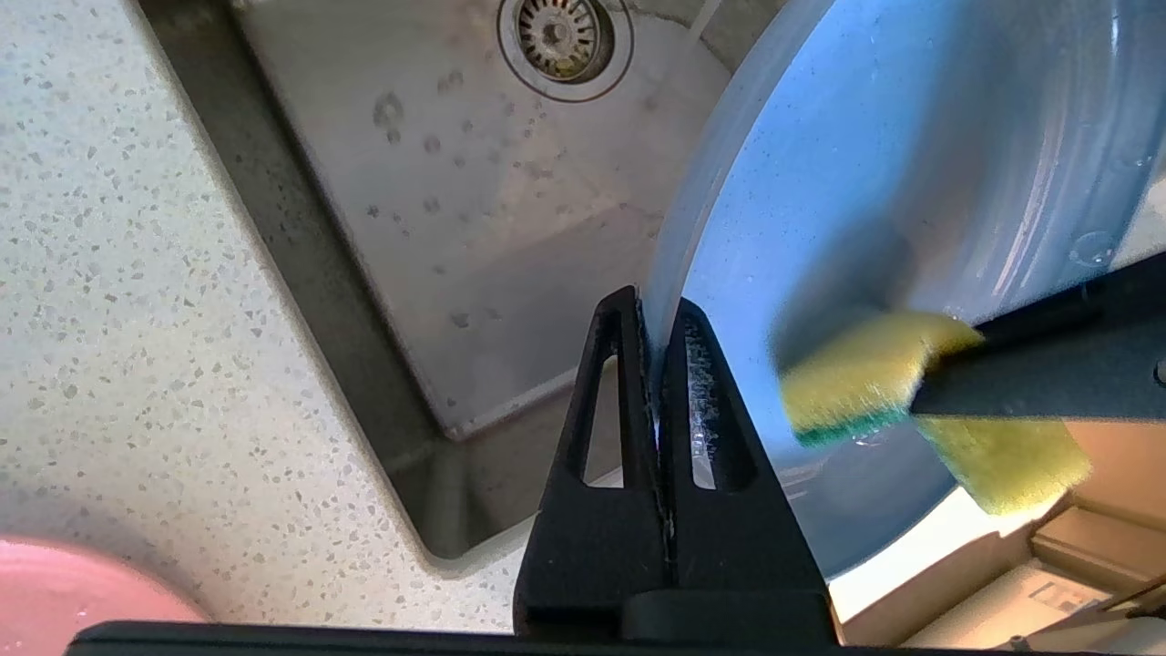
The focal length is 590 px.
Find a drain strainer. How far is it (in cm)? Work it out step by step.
Position in the image: (565, 37)
Endpoints: (503, 51), (630, 51)
Size in pixels = 630 - 503 = 127 px
Physical size ≈ 11.4 cm
Distance = focal length × physical size / size in pixels = 590 × 11.4 / 127 = 53.0 cm
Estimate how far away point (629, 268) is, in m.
0.52
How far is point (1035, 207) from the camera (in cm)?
20.3
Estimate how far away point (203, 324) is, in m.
0.24
